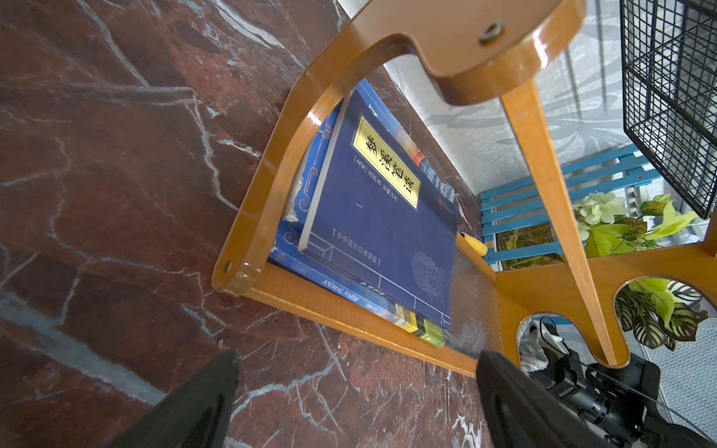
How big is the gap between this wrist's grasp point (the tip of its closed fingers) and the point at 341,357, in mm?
113

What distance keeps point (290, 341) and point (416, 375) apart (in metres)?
0.16

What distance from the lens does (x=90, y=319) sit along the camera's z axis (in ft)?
0.34

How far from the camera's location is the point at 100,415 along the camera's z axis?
10.0 cm

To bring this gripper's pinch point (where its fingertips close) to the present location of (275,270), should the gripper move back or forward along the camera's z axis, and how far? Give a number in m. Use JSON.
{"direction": "forward", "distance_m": 0.051}

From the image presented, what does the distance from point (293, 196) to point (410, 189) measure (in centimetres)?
13.1

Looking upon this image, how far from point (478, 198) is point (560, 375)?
1.250 feet

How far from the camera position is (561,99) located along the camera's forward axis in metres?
0.45

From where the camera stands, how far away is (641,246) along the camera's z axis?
1.453 feet

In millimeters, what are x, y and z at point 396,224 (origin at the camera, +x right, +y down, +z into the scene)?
(33, 1, 210)

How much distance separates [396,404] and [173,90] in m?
0.29

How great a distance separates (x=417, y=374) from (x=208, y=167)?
264mm

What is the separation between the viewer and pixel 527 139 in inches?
3.18

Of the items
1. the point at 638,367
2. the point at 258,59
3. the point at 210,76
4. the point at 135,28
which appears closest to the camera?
the point at 135,28

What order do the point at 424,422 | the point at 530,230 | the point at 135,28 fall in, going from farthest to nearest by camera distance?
1. the point at 530,230
2. the point at 424,422
3. the point at 135,28

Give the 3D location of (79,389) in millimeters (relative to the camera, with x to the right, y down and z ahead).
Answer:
(-109, 61, 98)

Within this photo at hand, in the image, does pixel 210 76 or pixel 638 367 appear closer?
pixel 210 76

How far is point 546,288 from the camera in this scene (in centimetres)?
42.5

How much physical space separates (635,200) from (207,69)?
2.269ft

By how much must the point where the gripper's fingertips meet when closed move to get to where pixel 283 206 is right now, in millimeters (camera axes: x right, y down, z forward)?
(-41, -59, 44)

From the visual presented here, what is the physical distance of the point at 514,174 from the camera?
0.61m

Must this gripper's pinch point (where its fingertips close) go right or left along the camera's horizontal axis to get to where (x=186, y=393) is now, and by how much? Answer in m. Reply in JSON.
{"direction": "left", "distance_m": 0.049}

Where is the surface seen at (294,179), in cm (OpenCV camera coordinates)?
(-3.7, -2.4, 14.9)

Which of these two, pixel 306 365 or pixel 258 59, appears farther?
pixel 258 59

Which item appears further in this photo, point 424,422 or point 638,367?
point 638,367

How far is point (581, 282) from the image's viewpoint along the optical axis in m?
0.16

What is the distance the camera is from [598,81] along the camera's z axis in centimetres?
42.1
